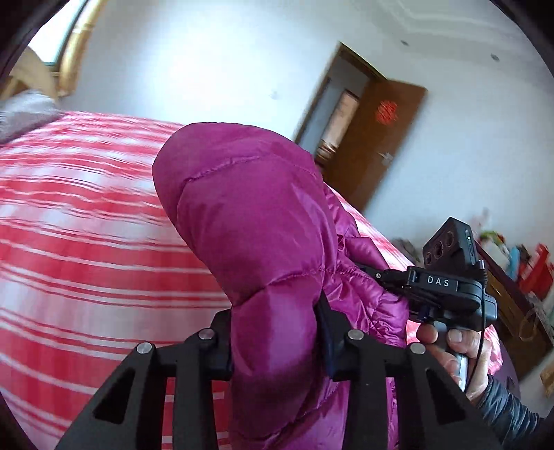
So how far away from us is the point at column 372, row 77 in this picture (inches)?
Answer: 82.9
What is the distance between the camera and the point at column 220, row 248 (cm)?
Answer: 9.8
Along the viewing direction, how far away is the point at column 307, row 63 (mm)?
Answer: 1719
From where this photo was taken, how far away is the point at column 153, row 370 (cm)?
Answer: 5.9
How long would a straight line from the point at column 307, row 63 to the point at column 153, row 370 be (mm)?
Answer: 2590
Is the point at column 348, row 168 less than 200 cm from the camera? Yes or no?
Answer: no
